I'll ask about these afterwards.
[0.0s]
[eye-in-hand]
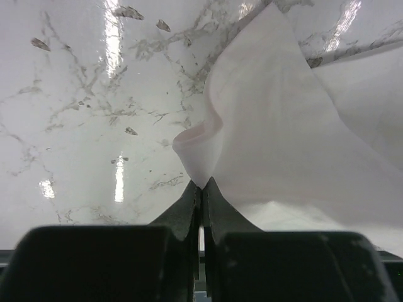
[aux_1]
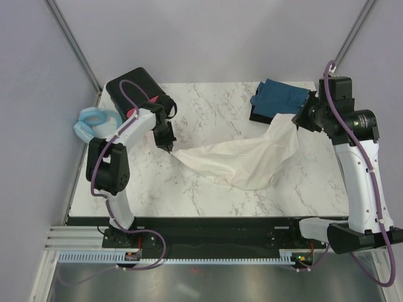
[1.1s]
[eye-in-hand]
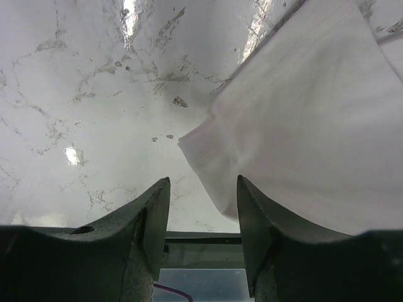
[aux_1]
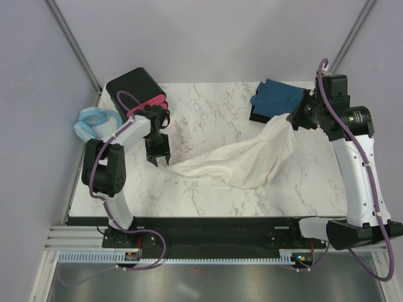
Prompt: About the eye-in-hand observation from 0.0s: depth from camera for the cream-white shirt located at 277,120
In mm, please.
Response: 195

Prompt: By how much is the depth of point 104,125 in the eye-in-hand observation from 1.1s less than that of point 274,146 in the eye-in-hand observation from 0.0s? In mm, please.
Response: 28

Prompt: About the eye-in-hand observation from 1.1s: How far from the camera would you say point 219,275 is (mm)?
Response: 493

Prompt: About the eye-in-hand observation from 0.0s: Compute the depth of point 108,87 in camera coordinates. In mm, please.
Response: 180

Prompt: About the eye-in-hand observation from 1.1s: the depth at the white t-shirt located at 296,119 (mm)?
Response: 167

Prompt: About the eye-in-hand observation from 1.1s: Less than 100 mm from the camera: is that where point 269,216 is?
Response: yes

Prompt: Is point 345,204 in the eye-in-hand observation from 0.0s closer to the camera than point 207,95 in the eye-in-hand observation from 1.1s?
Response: no

